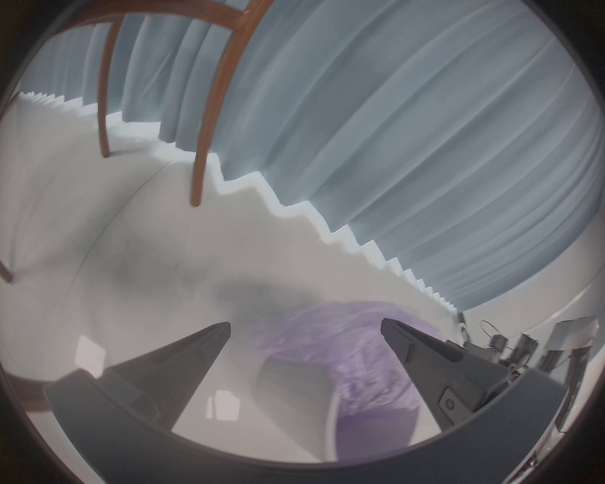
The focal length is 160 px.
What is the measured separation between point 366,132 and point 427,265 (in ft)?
2.75

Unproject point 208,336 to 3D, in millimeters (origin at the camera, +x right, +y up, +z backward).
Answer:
(-47, -47, -68)

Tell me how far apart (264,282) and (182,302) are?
0.610ft

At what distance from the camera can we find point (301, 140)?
39.7 cm

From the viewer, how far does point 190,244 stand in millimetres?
318

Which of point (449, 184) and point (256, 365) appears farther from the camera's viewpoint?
point (449, 184)

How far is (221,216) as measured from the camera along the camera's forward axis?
1.291 ft

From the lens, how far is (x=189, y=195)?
1.195 feet

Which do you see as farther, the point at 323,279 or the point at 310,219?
the point at 310,219

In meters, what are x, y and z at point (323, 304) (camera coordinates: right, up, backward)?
(0.058, -0.173, -0.440)

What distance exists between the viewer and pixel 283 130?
16.32 inches

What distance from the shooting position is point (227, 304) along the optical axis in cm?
31.0

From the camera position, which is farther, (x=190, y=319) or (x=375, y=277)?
(x=375, y=277)

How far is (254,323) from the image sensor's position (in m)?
0.32

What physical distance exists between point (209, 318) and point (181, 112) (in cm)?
49.1

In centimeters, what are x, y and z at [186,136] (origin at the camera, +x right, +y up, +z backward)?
(-32.1, 29.3, -34.2)

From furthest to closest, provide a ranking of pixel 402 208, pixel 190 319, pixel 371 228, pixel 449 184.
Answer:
pixel 371 228 → pixel 402 208 → pixel 449 184 → pixel 190 319

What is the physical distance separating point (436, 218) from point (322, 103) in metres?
0.58

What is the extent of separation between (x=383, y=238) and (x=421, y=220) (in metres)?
0.18

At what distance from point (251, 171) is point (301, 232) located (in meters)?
0.26

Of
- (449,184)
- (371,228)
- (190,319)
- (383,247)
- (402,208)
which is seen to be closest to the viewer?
(190,319)

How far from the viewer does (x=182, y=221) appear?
1.072 ft

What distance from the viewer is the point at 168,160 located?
14.19 inches
